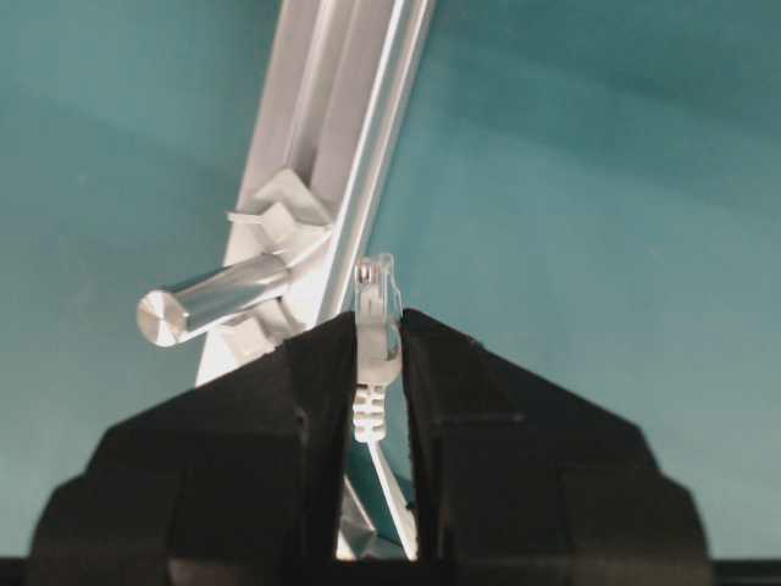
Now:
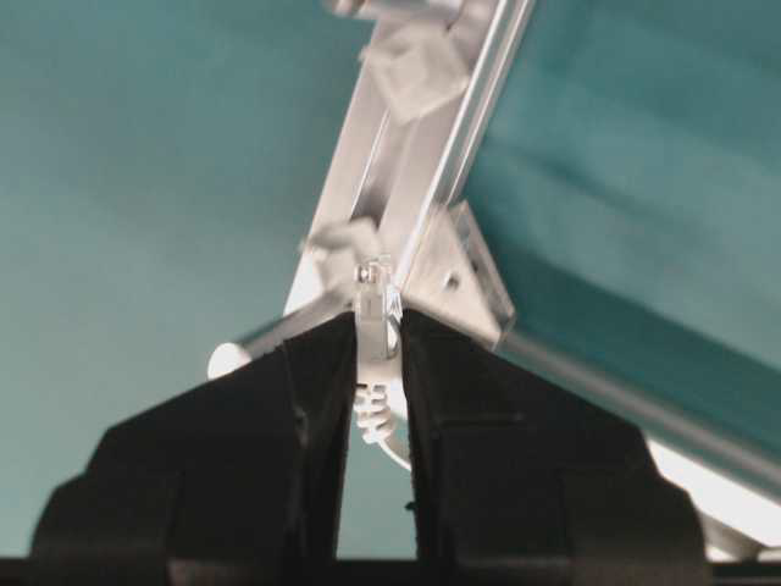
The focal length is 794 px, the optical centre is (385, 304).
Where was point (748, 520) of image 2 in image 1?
out of view
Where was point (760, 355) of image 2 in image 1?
hidden
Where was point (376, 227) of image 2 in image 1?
hidden
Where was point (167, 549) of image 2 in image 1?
on the gripper
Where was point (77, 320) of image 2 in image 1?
out of view
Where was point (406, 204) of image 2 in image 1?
hidden
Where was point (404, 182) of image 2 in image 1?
hidden
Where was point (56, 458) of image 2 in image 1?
out of view
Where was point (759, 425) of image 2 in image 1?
out of view
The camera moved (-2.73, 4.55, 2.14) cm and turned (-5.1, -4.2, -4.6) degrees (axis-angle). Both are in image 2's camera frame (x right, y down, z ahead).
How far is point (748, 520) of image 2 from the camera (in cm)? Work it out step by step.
Same point in image 1: out of view, so can't triangulate
Depth ~ 18.9 cm
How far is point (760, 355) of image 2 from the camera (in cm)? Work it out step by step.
Same point in image 1: hidden, so can't triangulate
Depth ~ 20.7 cm
